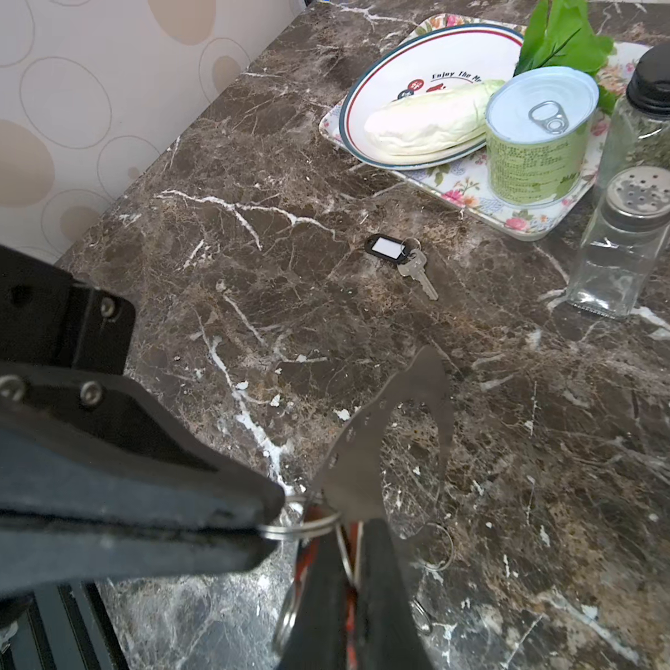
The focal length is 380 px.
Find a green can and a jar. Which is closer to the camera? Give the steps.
Green can: pixel (540, 110), depth ≈ 27.2 cm
Jar: pixel (625, 235), depth ≈ 19.9 cm
Comparison: 19.9 < 27.2
Closer: jar
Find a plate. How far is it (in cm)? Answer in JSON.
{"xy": [458, 57], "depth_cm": 41.0}
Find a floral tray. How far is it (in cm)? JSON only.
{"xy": [458, 182], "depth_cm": 34.8}
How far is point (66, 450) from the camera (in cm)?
7.0
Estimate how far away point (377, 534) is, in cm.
8.6
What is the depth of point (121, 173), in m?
0.60
